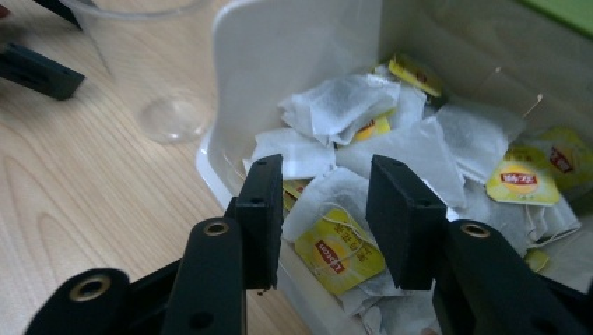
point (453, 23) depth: 15.8 cm.
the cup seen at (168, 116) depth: 17.6 cm.
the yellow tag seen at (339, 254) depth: 13.7 cm.
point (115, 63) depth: 14.3 cm.
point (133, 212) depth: 17.0 cm.
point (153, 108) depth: 16.8 cm.
